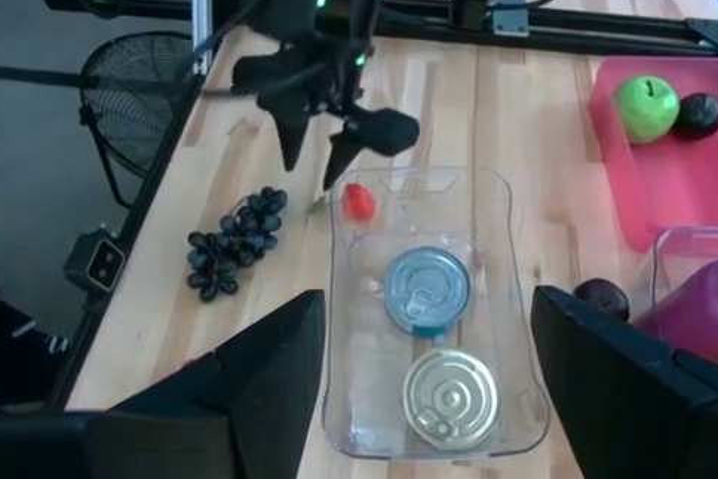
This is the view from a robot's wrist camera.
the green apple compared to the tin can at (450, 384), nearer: tin can
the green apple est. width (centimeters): 7.0
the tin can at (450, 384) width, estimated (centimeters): 8.3
